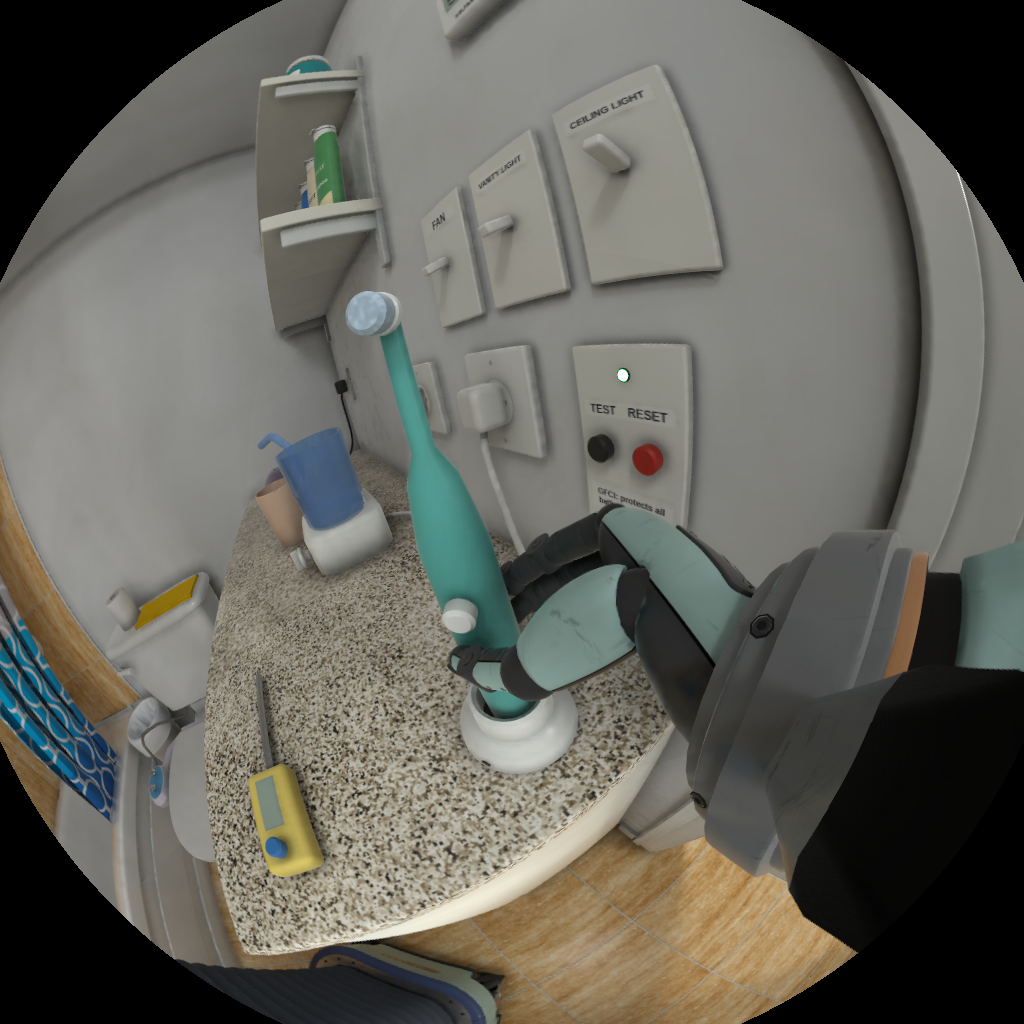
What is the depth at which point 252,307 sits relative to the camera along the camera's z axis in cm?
61.8

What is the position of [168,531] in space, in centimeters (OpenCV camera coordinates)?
(-101.8, 5.8, 63.0)

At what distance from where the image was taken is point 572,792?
0.460ft

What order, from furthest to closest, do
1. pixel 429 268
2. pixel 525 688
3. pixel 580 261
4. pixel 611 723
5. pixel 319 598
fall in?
pixel 319 598 → pixel 429 268 → pixel 611 723 → pixel 580 261 → pixel 525 688

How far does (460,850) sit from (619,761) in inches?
4.10

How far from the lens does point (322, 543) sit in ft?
1.145

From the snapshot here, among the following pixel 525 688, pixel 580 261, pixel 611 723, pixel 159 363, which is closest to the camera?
pixel 525 688

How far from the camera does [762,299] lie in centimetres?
8.9

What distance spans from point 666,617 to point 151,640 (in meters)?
1.150

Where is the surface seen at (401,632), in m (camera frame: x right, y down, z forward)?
(-0.098, 0.107, 0.276)

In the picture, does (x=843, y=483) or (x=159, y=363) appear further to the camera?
(x=159, y=363)

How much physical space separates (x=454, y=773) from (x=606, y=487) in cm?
20.2

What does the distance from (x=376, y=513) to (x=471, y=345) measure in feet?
0.747

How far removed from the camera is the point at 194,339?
1.775 feet

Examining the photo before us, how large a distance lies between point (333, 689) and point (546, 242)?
0.351 meters

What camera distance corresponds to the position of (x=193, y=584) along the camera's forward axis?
24.40 inches

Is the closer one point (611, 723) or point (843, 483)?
point (843, 483)

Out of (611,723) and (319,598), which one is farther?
(319,598)

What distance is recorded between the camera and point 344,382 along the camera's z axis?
0.731 metres

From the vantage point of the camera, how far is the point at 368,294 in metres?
0.067

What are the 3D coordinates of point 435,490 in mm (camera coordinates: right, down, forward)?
(-23, -7, 102)

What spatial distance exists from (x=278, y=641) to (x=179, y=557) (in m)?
0.860

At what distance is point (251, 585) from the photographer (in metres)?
0.379
